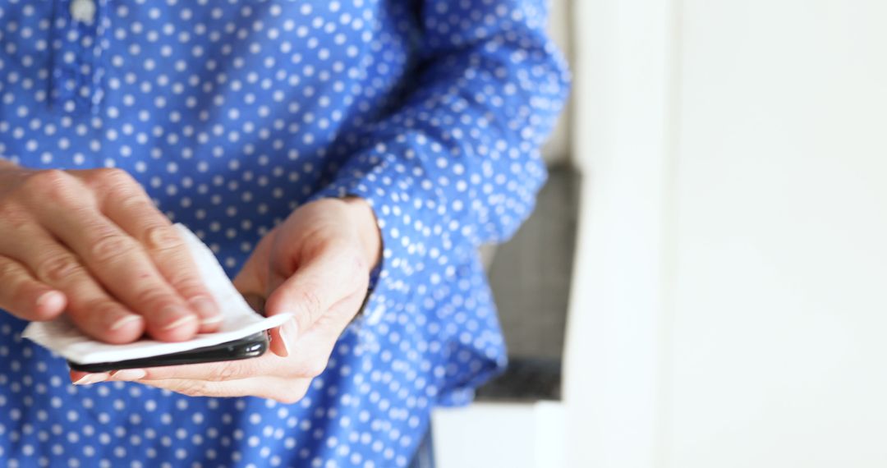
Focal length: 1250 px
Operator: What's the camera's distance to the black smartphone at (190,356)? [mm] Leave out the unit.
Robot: 721
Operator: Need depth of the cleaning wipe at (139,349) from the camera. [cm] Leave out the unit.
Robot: 70.7
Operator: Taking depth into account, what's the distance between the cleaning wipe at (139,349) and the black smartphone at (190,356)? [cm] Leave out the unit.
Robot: 3.0
